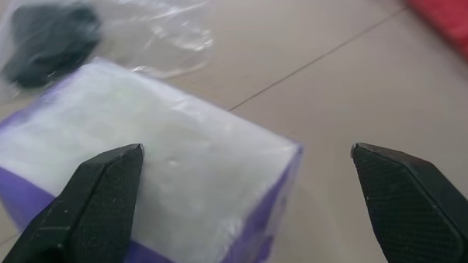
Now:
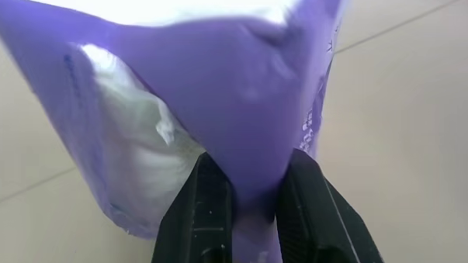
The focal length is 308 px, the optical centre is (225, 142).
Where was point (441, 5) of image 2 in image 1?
[354, 42]
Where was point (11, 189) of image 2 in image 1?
out of view
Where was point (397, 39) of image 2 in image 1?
[317, 80]
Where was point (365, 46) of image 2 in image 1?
[290, 87]
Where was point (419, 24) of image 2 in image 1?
[335, 63]
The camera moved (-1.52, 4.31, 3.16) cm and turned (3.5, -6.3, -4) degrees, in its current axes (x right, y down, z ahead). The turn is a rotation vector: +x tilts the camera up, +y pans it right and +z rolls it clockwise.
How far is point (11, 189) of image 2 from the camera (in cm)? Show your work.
Same point in image 1: out of view, so can't triangulate
Depth ≈ 17.3 cm
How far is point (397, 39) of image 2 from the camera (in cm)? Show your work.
Same point in image 1: (317, 80)
Lens distortion: small
With the camera's turn undone = (317, 80) rotated by (-3.5, 6.3, 4) degrees = (358, 105)
Parallax in y = 105 - 39 = 66 px
Pixels from centre = 105 - 142 = -37 px
Depth = (focal length * move down - pixels from centre * move ahead) / parallax = (308 * 4.31 - (-37) * 3.16) / 66 = (1327.48 - (-116.92)) / 66 = 1444.4 / 66 = 21.9 cm
